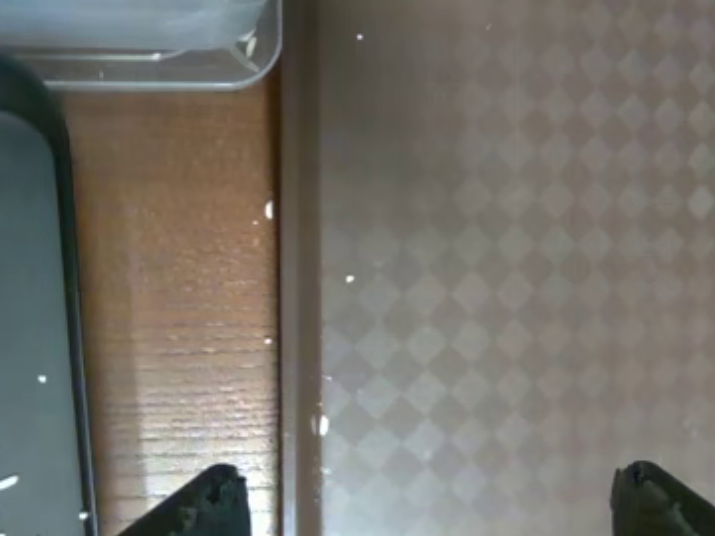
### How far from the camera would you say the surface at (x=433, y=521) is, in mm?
It's about 233 millimeters away.

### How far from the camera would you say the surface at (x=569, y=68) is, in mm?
It's about 241 millimeters away.

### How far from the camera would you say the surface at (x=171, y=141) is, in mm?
It's about 208 millimeters away.

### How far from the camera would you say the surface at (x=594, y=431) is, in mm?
It's about 249 millimeters away.

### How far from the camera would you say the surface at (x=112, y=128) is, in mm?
It's about 204 millimeters away.

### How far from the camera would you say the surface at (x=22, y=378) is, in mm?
It's about 199 millimeters away.

